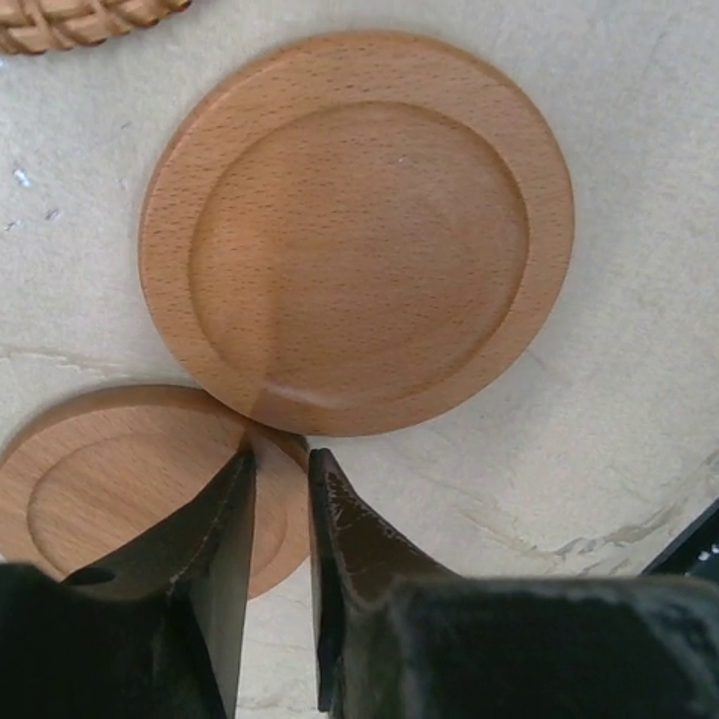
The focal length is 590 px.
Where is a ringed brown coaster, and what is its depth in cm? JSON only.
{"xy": [358, 216], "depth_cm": 11.5}
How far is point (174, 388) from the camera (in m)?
0.14
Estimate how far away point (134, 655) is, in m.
0.05
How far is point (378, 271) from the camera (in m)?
0.12
